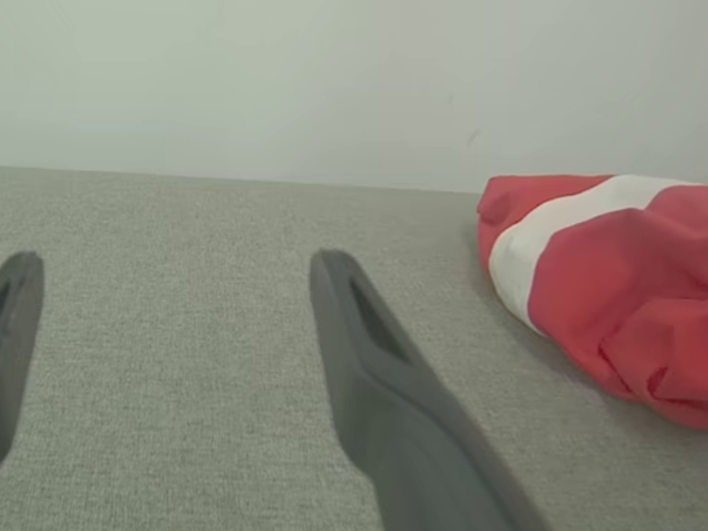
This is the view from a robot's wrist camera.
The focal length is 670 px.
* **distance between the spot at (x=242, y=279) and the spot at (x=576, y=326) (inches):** 6.3
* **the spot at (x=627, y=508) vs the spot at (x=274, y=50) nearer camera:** spot at (x=627, y=508)
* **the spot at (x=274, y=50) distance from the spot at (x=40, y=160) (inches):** 10.1
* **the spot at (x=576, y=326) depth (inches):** 13.5
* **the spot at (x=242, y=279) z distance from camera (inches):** 14.3
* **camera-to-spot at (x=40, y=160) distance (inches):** 24.4
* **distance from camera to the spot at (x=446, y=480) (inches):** 3.1
